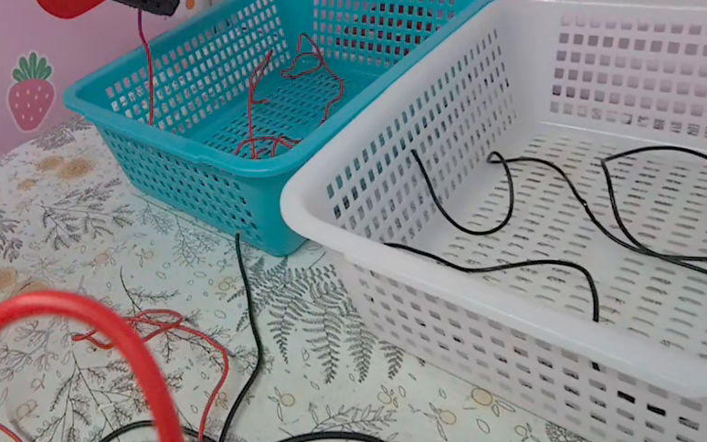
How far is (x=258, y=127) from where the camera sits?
0.637 m

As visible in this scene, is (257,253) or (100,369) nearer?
(100,369)

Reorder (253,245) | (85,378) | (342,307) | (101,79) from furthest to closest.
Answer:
(101,79) > (253,245) > (342,307) > (85,378)

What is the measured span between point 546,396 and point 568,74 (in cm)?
30.7

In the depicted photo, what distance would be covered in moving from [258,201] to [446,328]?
0.475ft

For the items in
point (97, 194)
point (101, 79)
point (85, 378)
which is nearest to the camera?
point (85, 378)

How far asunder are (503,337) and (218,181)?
0.212m

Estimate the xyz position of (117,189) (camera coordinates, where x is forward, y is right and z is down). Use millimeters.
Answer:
(569, -230, -26)

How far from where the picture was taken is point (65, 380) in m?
0.397

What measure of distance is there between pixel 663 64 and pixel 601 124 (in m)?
0.061

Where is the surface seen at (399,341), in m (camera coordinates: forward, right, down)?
(0.400, 0.021, 0.065)

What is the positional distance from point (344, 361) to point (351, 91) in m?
0.337

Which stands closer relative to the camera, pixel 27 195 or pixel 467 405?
pixel 467 405

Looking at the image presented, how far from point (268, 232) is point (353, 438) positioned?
14.8cm

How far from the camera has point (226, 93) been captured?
658mm

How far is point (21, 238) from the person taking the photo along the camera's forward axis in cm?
51.5

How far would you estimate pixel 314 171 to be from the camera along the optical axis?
0.385 metres

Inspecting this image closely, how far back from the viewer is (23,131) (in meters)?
0.713

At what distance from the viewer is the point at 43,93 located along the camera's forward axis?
0.716 metres

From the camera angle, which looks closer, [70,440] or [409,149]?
[70,440]

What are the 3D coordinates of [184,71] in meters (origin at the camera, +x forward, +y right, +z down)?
(0.605, -0.173, -0.144)

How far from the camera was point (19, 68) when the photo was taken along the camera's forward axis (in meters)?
0.678

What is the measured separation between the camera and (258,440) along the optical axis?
1.215 ft
